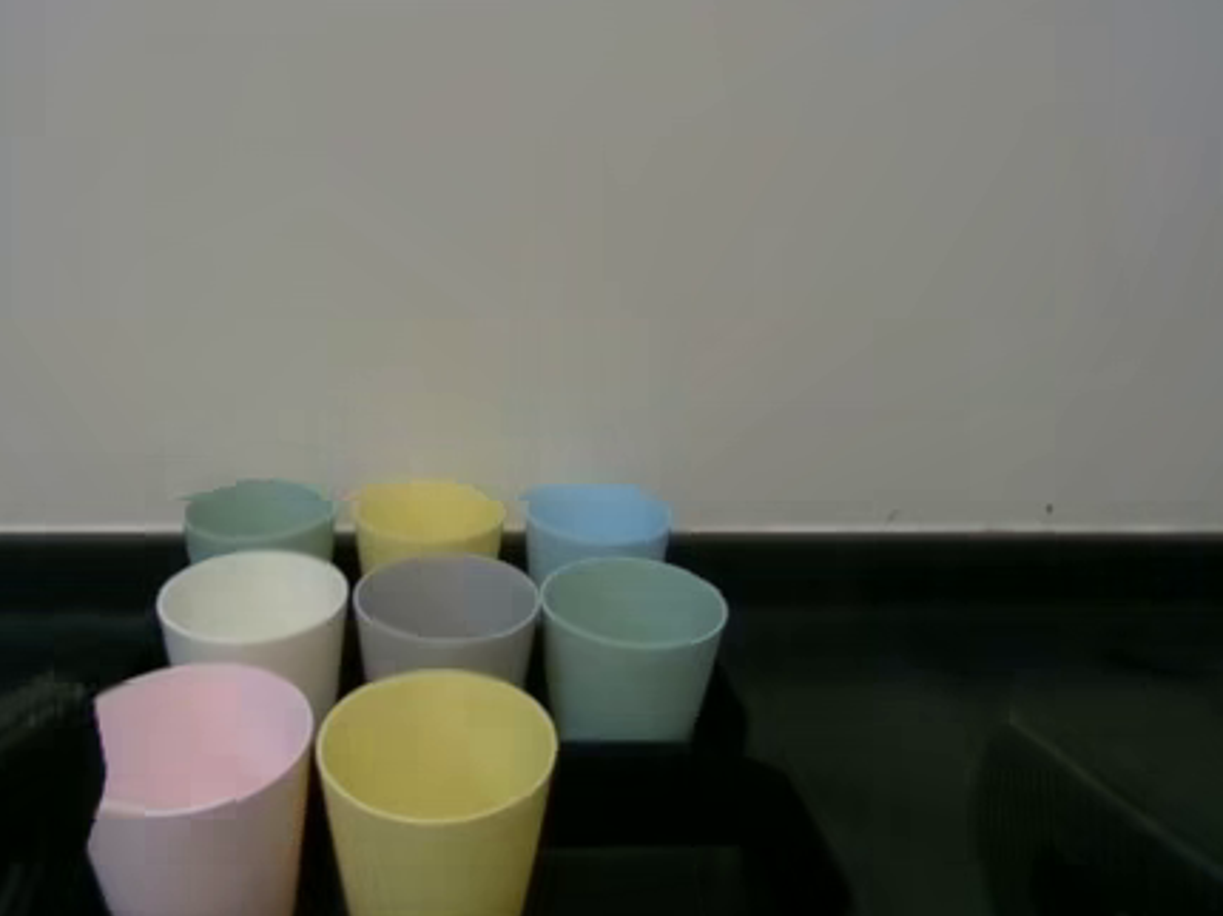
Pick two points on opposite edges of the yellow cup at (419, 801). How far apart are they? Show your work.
Physical size ≈ 6.3 cm
Edges: (329, 804), (545, 798)
Apparent size = √((545 - 329)² + (804 - 798)²) = 216 px
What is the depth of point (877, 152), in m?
0.48
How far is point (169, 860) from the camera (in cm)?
26.0
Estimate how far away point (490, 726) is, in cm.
31.6
